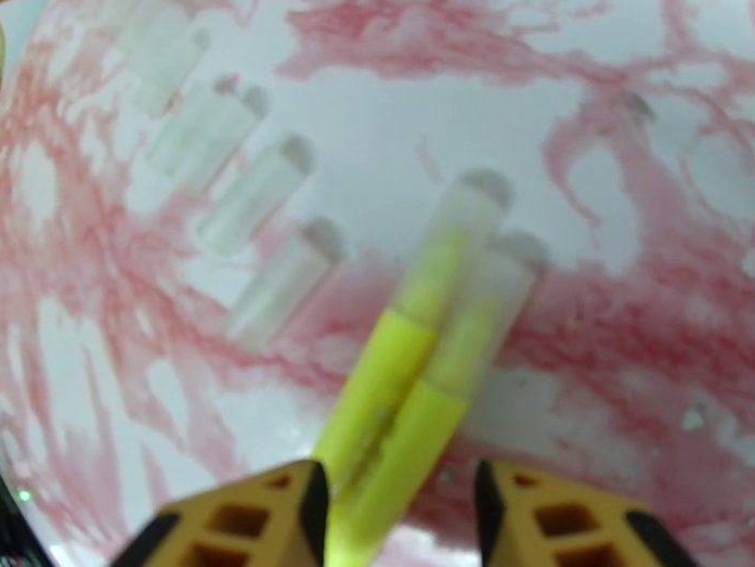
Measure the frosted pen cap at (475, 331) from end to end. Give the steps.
Actual size ~ 3.8 cm
Endpoints: (445, 392), (512, 258)
Size in pixels = sqrt((512 - 445)**2 + (392 - 258)**2) = 150 px
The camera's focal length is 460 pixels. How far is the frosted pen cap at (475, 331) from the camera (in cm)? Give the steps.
Depth = focal length * actual size / size in pixels = 460 * 3.8 / 150 = 11.7 cm
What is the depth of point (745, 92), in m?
0.100
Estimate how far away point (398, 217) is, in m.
0.126
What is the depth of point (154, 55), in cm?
17.2
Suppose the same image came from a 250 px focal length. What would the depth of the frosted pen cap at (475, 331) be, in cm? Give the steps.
Depth = focal length * actual size / size in pixels = 250 * 3.8 / 150 = 6.3 cm
